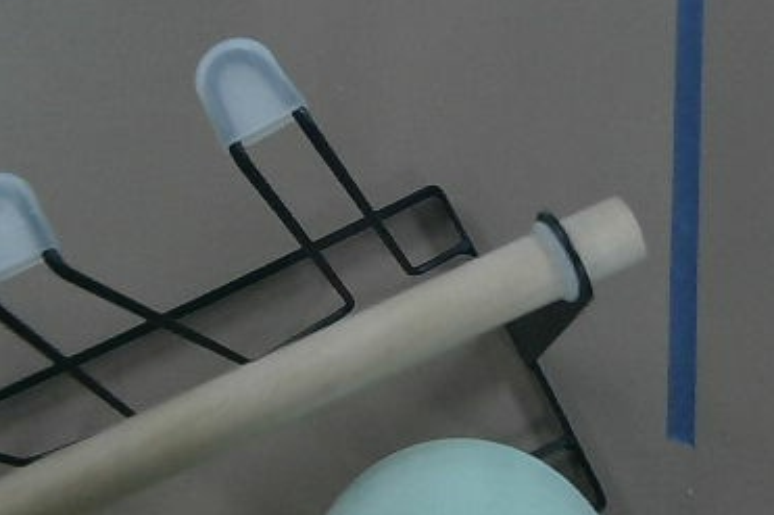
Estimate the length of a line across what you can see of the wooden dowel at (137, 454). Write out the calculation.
Real size ≈ 1.2 cm
Endpoints: (124, 424), (151, 483)
Apparent size = √((151 − 124)² + (483 − 424)²) = 65 px
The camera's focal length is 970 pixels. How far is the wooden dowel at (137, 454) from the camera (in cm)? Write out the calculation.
Depth = focal length × real size / apparent size = 970 × 1.2 / 65 = 17.9 cm
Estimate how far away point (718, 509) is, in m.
0.346
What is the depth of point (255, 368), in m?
0.185
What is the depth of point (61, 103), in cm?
38.7
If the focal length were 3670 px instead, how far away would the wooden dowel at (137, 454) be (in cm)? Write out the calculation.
Depth = focal length × real size / apparent size = 3670 × 1.2 / 65 = 67.8 cm
